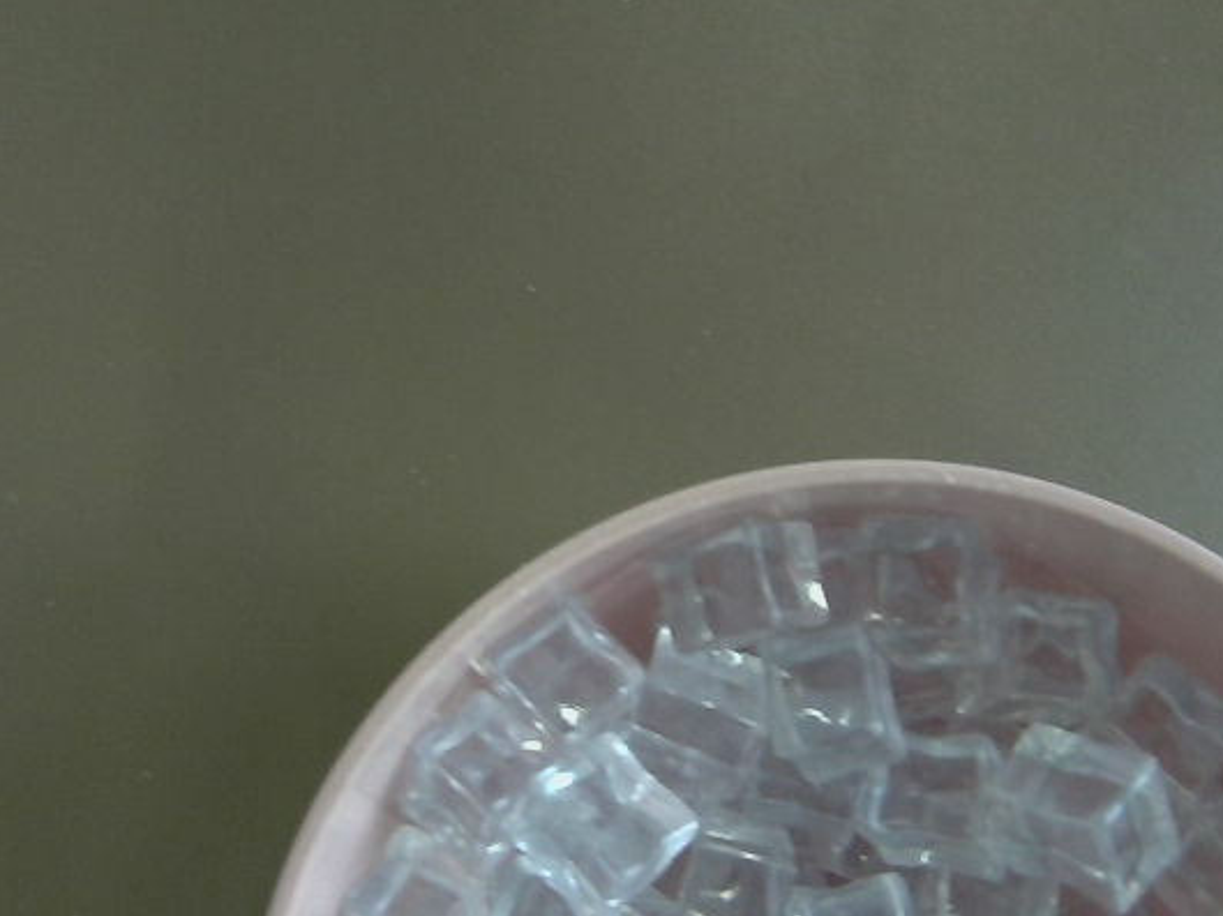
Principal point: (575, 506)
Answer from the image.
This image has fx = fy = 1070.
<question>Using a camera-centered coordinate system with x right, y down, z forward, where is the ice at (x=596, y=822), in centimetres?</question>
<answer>(0.4, 5.9, 20.0)</answer>
